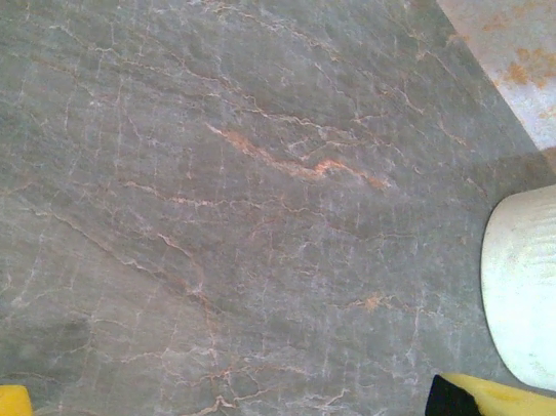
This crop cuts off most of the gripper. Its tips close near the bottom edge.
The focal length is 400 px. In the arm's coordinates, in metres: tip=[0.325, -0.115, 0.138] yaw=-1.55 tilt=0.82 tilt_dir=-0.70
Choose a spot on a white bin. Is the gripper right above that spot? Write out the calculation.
White bin: at (527, 288)
Where the gripper would land: (81, 347)
Gap right in the picture ≈ 0.391 m
Gap up in the picture ≈ 0.027 m
Picture right, in the arm's axes = (cos(yaw), sin(yaw)) = (cos(-1.55), sin(-1.55)) = (0.021, -1.000)
Picture up, in the arm's axes = (-sin(yaw), cos(yaw)) = (1.000, 0.021)
Move = gap right * picture right + gap up * picture up = 0.391 * (0.021, -1.000) + 0.027 * (1.000, 0.021) = (0.035, -0.390) m
New position = tip + move = (0.325, -0.115) + (0.035, -0.390) = (0.360, -0.505) m
Distance to move = sqrt(0.035^2 + (-0.390)^2) = 0.392 m
Lined up (within 0.02 m)? 0.392 >= 0.02, so no
